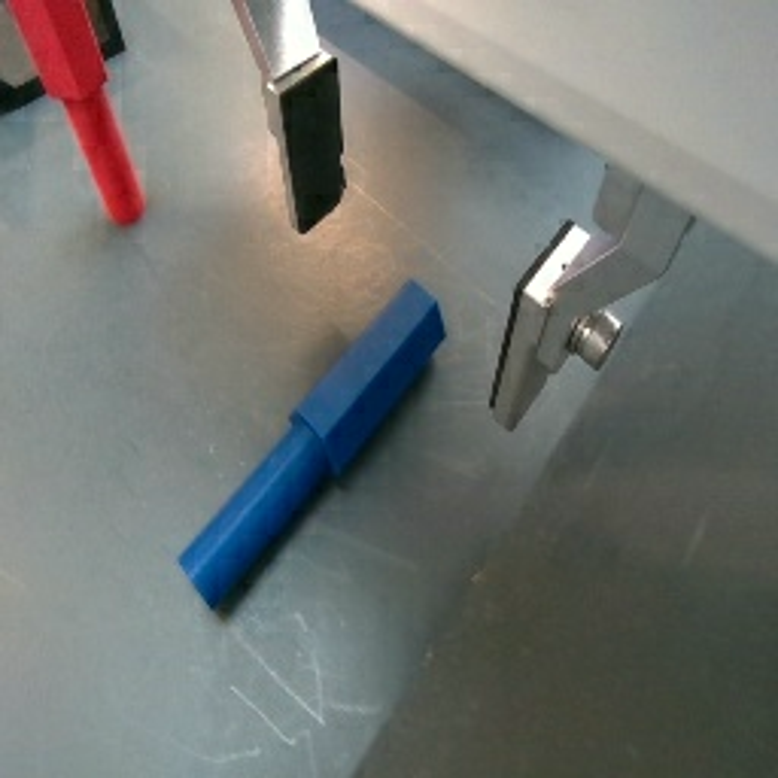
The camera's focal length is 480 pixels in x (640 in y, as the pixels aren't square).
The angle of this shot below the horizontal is 56°.
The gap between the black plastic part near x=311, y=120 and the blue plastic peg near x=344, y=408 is 3.5 cm.
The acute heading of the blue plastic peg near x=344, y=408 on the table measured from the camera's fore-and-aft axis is 39°.
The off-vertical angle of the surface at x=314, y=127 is 6°.
